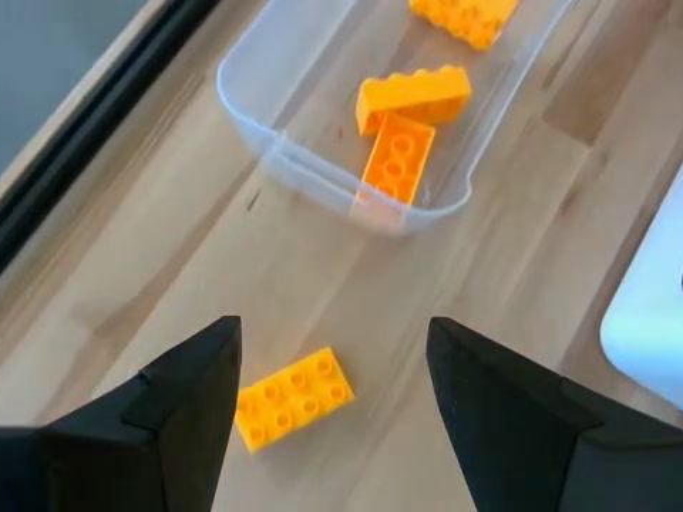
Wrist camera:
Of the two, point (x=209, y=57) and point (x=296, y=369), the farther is point (x=209, y=57).
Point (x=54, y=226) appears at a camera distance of 282 millimetres.
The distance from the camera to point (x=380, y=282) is 290 millimetres.
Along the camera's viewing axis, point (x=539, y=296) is 296 millimetres out.
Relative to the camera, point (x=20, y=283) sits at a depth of 272 millimetres.
